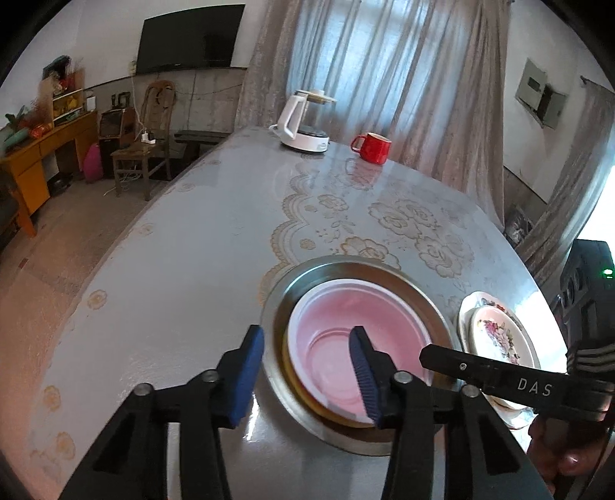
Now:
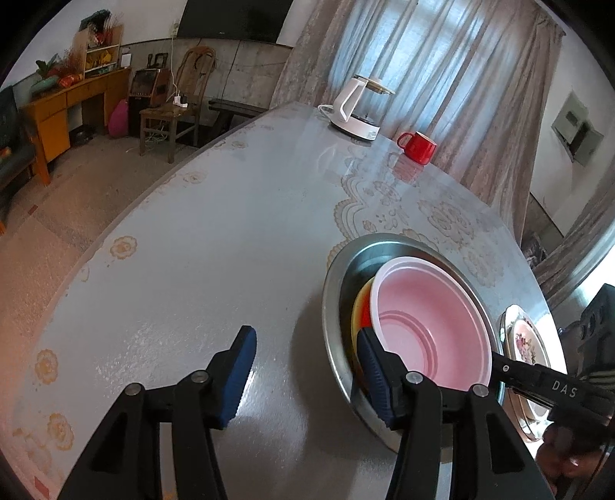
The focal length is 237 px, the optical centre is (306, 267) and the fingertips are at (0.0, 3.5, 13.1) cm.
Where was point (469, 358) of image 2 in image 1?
[413, 364]
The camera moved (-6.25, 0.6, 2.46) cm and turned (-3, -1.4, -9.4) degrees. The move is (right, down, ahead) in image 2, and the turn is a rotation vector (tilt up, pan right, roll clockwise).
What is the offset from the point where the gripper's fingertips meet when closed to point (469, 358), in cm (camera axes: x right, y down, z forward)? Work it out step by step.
In image 1: (413, 364)
Lens distortion: too large to triangulate
Estimated depth ≈ 14.6 cm
Right of the camera ≈ 13.1 cm
Down from the camera ≈ 7.2 cm
Offset = (right, down, depth) − fingertips = (13.1, 7.2, 14.6) − (0.0, 3.5, 13.1) = (13.1, 3.7, 1.5) cm
Would closing now pinch that exact spot? no
